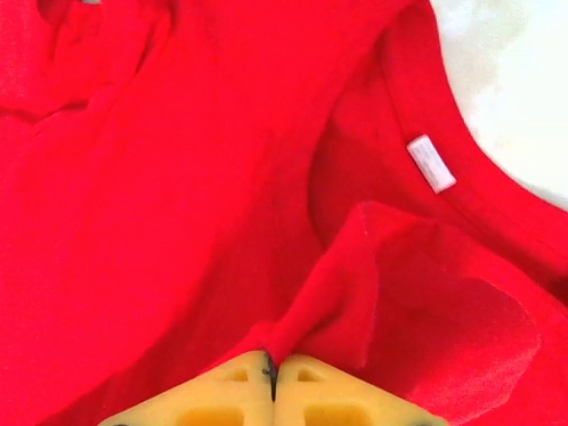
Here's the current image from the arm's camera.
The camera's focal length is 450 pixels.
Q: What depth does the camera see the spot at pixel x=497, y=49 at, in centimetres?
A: 21.2 cm
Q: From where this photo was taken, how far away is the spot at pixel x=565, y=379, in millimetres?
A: 180 mm
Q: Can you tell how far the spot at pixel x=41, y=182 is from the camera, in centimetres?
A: 27.8 cm
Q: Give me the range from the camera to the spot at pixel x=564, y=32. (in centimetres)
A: 20.4 cm
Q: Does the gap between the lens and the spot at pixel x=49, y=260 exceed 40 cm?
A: No
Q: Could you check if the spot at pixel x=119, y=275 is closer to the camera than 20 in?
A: Yes
